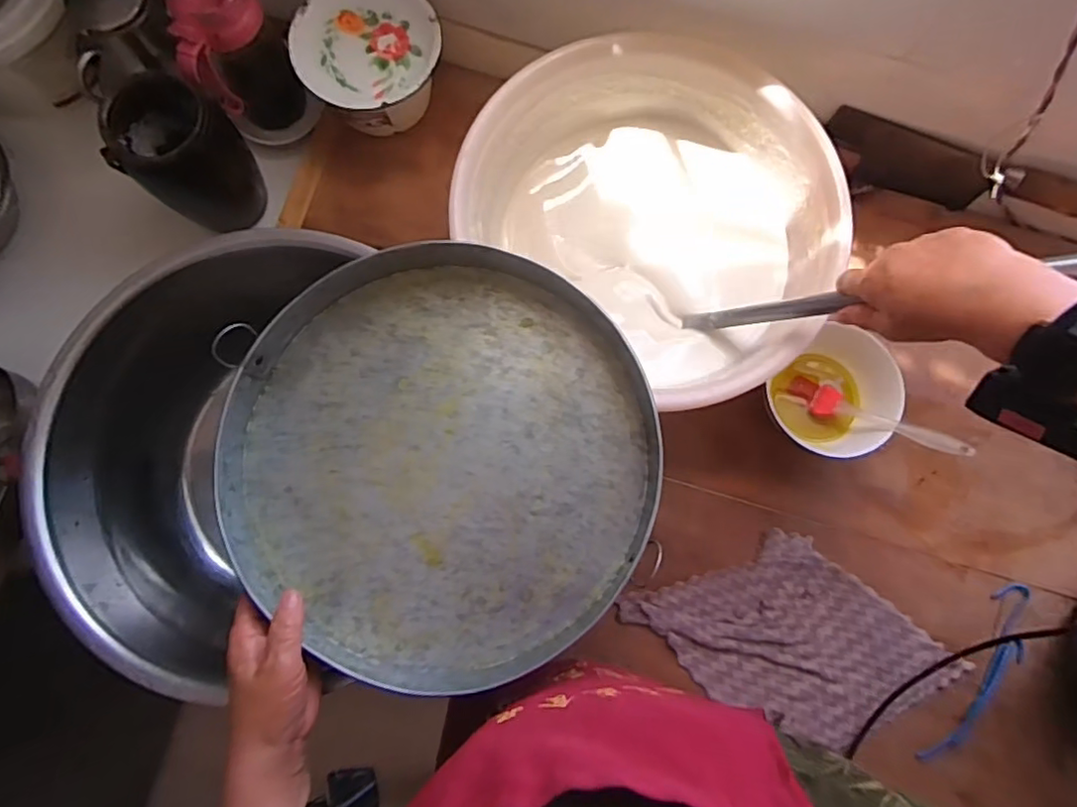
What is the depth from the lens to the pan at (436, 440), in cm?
44.9
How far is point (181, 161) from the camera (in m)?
0.555
